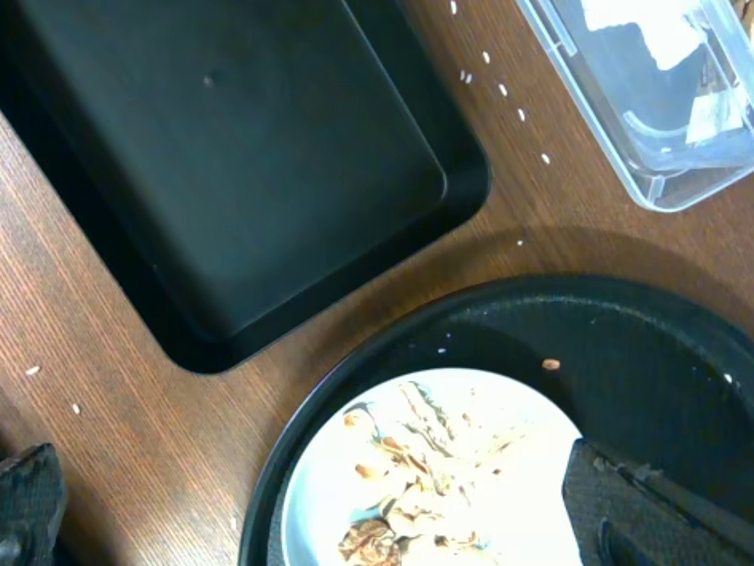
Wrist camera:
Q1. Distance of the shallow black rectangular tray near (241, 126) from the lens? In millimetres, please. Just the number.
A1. 285

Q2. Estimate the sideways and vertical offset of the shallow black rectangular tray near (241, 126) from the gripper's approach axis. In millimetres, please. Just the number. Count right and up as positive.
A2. [-42, 26]

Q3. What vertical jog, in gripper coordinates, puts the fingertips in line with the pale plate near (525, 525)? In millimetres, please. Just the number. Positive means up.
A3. -197

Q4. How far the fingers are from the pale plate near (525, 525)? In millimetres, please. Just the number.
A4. 276

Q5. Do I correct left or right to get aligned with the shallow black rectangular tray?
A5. left

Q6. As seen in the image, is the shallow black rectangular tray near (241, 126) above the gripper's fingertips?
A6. yes

